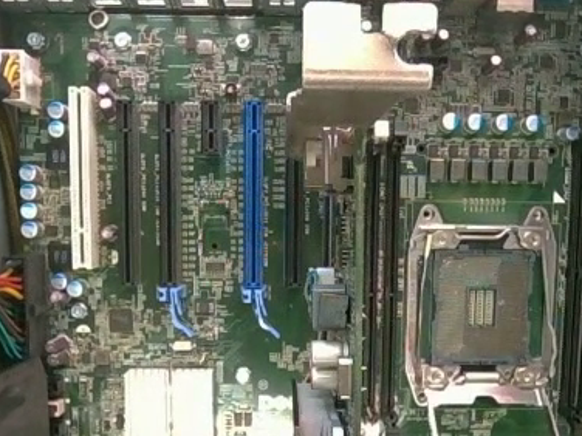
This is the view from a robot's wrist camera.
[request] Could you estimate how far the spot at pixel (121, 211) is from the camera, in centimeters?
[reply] The depth is 30.1 centimeters.
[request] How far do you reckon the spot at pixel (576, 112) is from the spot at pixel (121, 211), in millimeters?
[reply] They're about 231 millimeters apart.
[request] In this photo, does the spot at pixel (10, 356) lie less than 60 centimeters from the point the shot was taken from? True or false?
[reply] true
